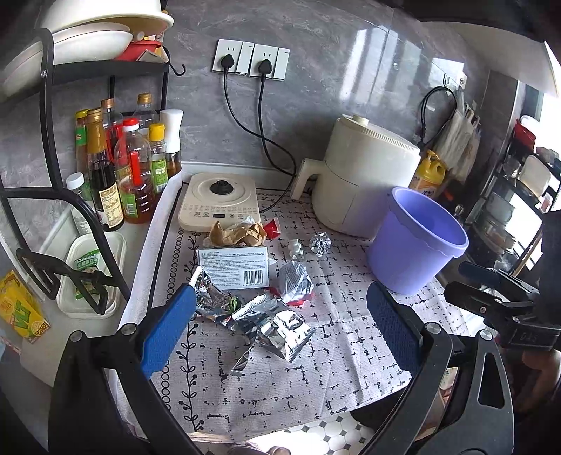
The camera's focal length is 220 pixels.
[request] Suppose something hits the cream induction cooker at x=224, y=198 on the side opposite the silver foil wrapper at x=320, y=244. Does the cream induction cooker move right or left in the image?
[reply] Right
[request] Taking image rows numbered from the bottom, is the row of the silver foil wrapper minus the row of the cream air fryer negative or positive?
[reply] Negative
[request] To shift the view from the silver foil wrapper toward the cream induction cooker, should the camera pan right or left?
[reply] Left
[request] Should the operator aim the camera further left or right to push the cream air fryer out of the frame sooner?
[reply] Left
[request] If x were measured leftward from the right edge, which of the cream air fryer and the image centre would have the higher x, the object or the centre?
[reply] The centre
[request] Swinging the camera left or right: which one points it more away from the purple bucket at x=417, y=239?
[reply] Left
